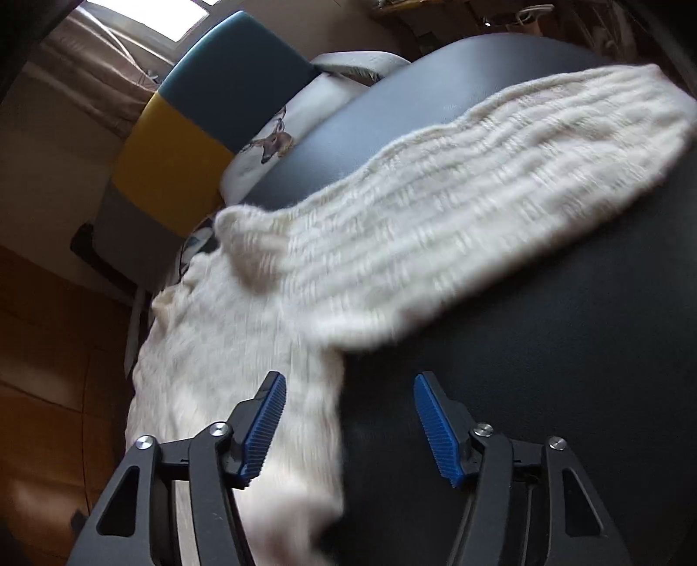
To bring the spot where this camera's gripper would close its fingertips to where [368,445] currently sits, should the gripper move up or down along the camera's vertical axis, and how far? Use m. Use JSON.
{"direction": "down", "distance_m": 0.036}

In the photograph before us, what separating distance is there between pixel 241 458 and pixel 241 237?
0.652ft

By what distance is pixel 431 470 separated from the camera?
10.2cm

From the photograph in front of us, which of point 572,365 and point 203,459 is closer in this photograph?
point 203,459

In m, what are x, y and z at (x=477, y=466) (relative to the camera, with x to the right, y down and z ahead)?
(0.036, 0.045, 0.058)

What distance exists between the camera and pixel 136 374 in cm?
38.7

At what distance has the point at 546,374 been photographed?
8.7cm

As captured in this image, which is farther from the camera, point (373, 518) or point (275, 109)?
point (275, 109)

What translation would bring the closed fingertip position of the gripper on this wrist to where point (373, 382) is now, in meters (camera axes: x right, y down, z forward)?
(0.013, 0.005, 0.006)

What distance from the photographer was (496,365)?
0.102 meters

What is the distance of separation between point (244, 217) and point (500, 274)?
214mm

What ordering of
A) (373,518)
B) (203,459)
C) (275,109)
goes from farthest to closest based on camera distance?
(275,109) → (373,518) → (203,459)

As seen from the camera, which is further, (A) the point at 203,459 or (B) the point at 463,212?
(B) the point at 463,212

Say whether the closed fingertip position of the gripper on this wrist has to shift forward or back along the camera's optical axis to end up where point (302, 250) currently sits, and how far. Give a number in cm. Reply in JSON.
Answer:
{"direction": "forward", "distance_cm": 6.5}

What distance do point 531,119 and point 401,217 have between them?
0.115 m

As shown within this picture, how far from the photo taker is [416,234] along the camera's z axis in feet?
0.459

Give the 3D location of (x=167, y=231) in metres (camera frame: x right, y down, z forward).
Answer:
(-0.685, -0.273, 0.837)

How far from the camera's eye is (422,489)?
10.0 cm

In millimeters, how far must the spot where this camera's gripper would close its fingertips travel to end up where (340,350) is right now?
20

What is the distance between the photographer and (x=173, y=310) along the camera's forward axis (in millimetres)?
342

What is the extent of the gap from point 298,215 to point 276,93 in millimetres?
706

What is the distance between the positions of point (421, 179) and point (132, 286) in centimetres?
139.4

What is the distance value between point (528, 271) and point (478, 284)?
0.027 meters

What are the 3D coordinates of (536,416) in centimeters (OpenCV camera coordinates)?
(7.9, 4.7, 8.3)

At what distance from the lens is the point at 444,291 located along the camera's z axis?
0.122m

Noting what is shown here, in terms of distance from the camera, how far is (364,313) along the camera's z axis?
14.2 centimetres

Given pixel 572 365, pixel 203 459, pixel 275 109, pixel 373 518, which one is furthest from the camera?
pixel 275 109
